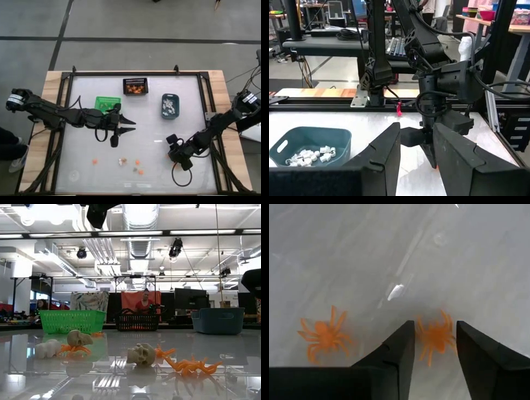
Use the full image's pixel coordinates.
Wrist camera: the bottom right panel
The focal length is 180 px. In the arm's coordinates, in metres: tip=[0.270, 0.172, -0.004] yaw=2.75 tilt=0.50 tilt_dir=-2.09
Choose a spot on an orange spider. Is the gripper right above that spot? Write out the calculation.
Orange spider: at (435, 337)
Where the gripper would land: (438, 331)
Gap right in the picture ~ -0.002 m
Gap up in the picture ~ -0.004 m
Picture right, in the arm's axes = (cos(yaw), sin(yaw)) = (cos(2.75), sin(2.75)) = (-0.924, 0.382)
Picture up, in the arm's axes = (-sin(yaw), cos(yaw)) = (-0.382, -0.924)
Move = gap right * picture right + gap up * picture up = -0.002 * (-0.924, 0.382) + (-0.004) * (-0.382, -0.924) = (0.003, 0.003) m
Goal = tip + move = (0.270, 0.172) + (0.003, 0.003) = (0.273, 0.175) m
Length of the move = sqrt(0.003**2 + 0.003**2) = 0.004 m
Lined up (within 0.02 m)? 0.004 < 0.02, so yes
